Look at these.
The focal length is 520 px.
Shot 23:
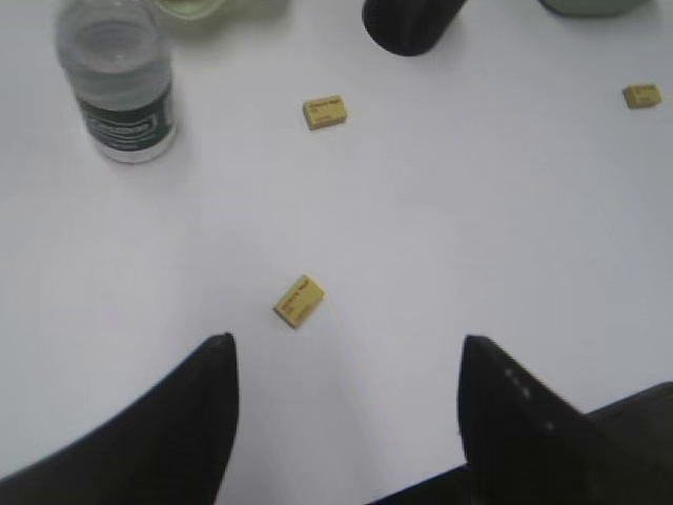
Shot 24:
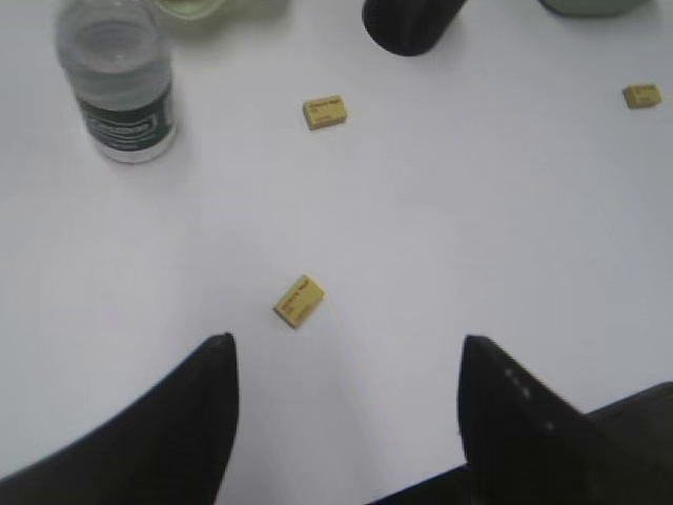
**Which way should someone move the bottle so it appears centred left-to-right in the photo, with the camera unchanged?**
right

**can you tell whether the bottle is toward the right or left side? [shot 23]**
left

